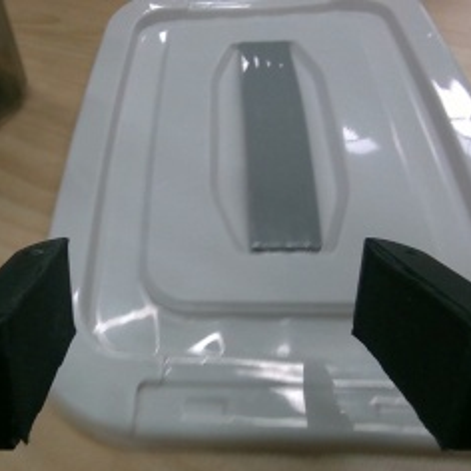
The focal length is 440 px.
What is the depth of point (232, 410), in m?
0.122
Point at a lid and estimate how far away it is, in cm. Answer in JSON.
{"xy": [284, 136], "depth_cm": 19.3}
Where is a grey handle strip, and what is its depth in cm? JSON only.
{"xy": [284, 218], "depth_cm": 16.5}
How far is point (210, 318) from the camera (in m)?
0.141
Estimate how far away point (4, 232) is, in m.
0.177
